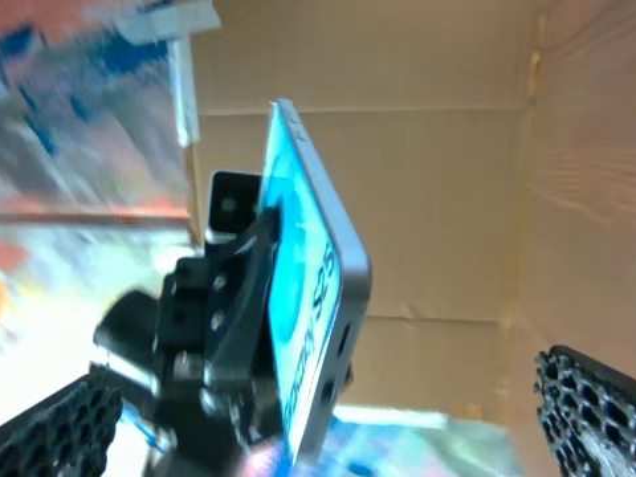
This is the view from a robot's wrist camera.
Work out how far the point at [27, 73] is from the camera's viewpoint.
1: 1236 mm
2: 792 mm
2
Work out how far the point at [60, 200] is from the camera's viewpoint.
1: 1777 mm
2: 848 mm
2
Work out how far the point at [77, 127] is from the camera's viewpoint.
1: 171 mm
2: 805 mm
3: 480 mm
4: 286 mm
2
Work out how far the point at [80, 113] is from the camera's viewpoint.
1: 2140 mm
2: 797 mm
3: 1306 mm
2
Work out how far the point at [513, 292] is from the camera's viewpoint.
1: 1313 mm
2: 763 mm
2
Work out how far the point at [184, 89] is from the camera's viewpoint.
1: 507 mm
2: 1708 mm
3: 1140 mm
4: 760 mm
4
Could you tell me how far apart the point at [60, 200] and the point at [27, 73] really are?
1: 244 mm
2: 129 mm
1
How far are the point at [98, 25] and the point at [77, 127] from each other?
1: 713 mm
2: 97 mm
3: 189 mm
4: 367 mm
3
